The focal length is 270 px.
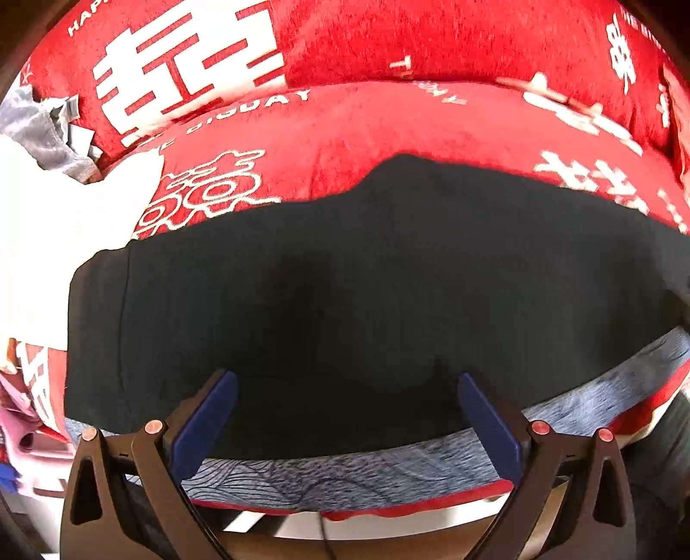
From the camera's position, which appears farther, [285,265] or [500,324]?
[285,265]

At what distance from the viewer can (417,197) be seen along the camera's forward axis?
5.92 inches

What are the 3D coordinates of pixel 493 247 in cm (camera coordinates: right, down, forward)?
(8.4, -2.7, 13.4)

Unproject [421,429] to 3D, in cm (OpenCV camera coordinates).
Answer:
(3.6, 6.6, 11.3)

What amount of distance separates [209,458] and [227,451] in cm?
1.4

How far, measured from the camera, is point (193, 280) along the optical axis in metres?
0.14

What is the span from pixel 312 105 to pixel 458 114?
0.20m

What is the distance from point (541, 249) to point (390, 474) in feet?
0.51

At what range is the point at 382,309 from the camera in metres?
0.14

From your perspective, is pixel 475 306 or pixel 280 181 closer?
pixel 475 306

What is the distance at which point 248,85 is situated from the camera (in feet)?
1.01

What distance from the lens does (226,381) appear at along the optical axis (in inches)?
3.87

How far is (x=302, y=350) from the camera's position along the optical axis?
0.429ft

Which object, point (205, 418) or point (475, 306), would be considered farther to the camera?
point (475, 306)

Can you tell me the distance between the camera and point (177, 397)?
0.12 m

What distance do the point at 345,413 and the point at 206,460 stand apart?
8.5 centimetres

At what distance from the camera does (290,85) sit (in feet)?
1.05
